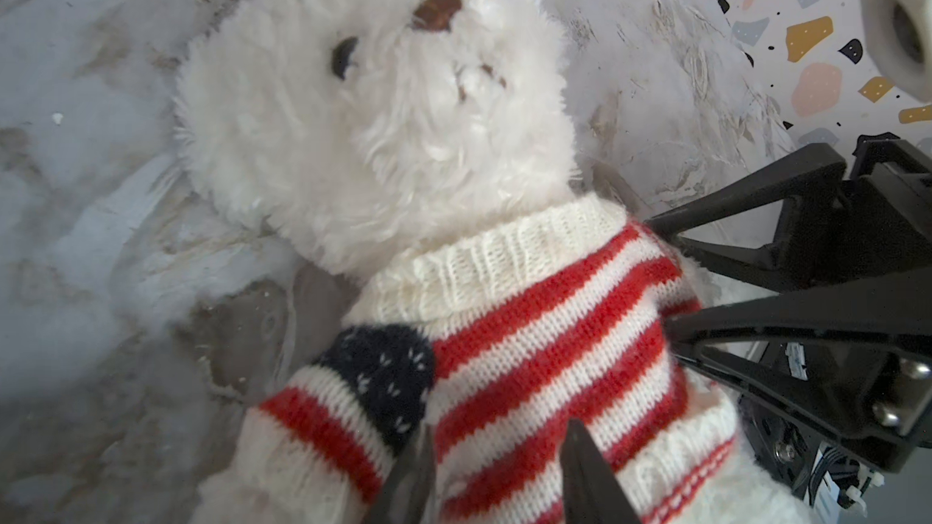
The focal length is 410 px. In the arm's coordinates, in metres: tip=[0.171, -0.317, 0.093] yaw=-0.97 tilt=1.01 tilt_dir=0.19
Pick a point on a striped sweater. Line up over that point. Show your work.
Striped sweater: pixel (504, 335)
Where the gripper would land: (464, 449)
Gap right in the image ≈ 0.006 m
Gap up in the image ≈ 0.026 m
Image right, in the arm's axes = (cos(yaw), sin(yaw)) = (cos(-0.97), sin(-0.97)) = (0.565, -0.825)
Image up, in the arm's axes = (-sin(yaw), cos(yaw)) = (0.825, 0.565)
Move = gap right × image right + gap up × image up = 0.006 × (0.565, -0.825) + 0.026 × (0.825, 0.565) = (0.025, 0.010) m
Target = tip + move = (0.171, -0.317) + (0.025, 0.010) = (0.196, -0.307) m
Distance to move = √(0.025² + 0.010²) = 0.027 m
Already lined up (within 0.02 m)? 0.027 ≥ 0.02, so no
